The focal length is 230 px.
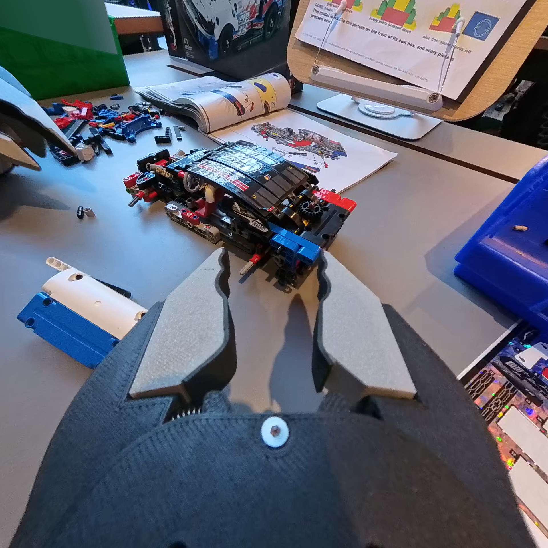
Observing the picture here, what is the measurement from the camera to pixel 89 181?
0.294 meters

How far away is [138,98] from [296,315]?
562mm

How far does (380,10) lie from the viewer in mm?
339

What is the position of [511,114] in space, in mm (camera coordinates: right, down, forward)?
(1491, -1005, 1444)

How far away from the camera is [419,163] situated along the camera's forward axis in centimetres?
36.4

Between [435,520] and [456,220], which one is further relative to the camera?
[456,220]

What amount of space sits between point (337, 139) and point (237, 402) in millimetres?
421

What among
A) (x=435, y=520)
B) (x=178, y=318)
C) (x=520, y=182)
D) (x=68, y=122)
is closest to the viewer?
(x=435, y=520)

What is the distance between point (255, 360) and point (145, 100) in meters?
0.563

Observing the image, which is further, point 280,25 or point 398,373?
point 280,25

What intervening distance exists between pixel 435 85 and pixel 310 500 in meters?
0.479

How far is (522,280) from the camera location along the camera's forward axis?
0.173m

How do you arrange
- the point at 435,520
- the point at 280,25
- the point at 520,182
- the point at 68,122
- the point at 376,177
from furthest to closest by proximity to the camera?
the point at 280,25 → the point at 68,122 → the point at 376,177 → the point at 520,182 → the point at 435,520

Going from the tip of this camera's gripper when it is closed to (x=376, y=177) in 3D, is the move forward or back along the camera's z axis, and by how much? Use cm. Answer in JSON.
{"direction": "forward", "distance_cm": 18.1}

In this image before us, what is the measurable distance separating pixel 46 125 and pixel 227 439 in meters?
0.324

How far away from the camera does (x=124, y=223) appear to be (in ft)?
0.823

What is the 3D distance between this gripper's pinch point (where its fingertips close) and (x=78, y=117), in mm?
474

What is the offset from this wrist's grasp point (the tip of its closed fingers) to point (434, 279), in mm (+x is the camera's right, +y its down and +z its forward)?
(158, 19, 72)

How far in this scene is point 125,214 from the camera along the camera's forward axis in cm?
25.9

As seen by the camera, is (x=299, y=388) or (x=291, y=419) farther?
(x=299, y=388)

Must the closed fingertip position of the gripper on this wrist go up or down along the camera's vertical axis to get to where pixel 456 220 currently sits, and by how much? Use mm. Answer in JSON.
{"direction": "up", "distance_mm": 52}

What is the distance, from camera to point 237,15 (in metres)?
0.495

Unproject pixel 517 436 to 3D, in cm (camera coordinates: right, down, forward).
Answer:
(15.8, 10.5, 14.9)

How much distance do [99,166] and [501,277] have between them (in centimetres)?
46.7

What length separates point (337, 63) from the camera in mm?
380

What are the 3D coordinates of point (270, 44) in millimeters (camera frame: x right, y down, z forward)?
(-7, -481, 481)

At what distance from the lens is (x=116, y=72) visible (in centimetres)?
48.4
